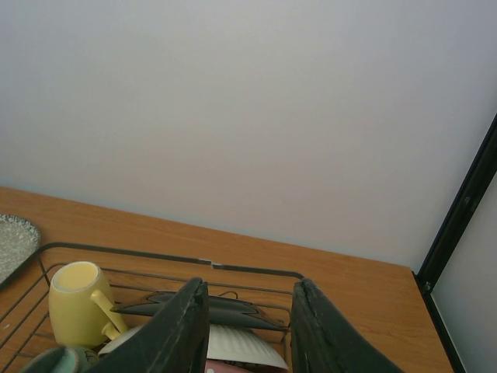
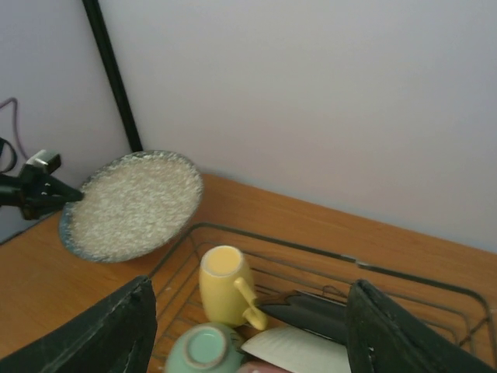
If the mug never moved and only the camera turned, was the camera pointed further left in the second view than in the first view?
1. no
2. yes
2
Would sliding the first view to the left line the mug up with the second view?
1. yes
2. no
2
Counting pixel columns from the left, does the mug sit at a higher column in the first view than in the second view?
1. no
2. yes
1
